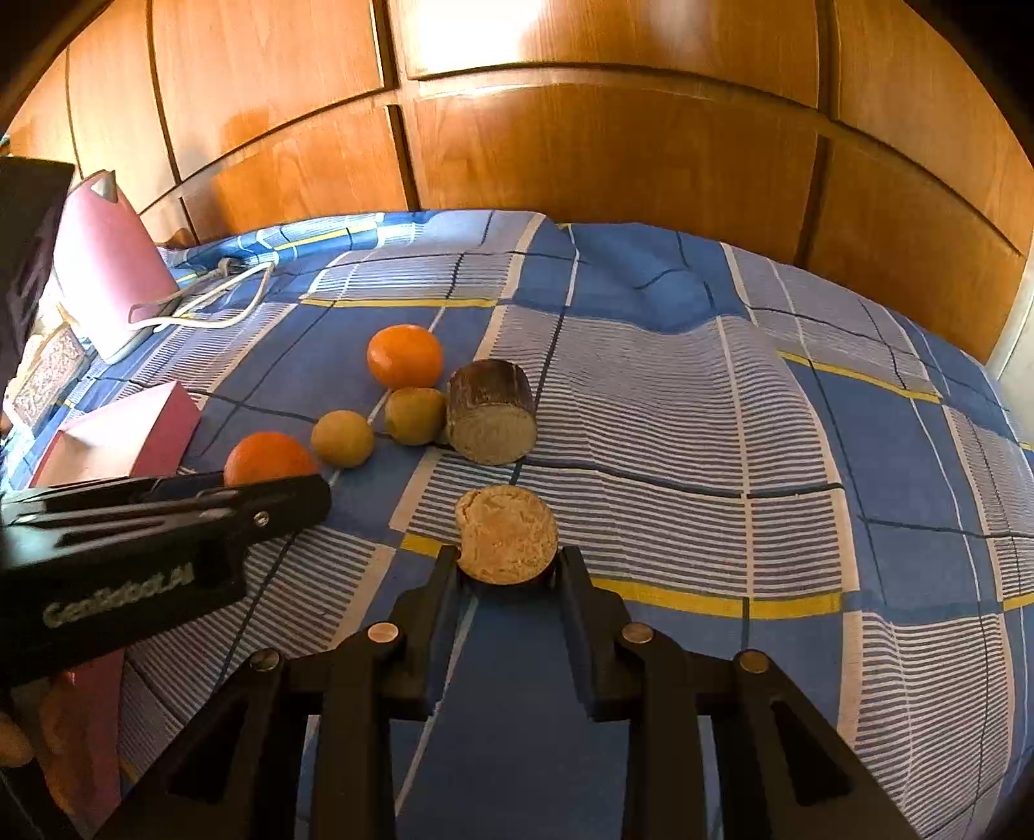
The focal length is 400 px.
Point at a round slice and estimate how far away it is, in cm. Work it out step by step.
Position in the image: (508, 529)
Edge pixels: (462, 537), (557, 531)
Apparent size = √((557 - 462)² + (537 - 531)²) = 95 px
Actual size ≈ 2.8 cm
Distance = focal length × actual size / apparent size = 400 × 2.8 / 95 = 11.8 cm
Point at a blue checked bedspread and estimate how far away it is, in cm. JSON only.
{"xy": [766, 459], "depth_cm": 14.1}
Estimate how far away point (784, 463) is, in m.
0.135
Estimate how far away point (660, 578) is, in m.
0.123
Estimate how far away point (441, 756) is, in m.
0.089
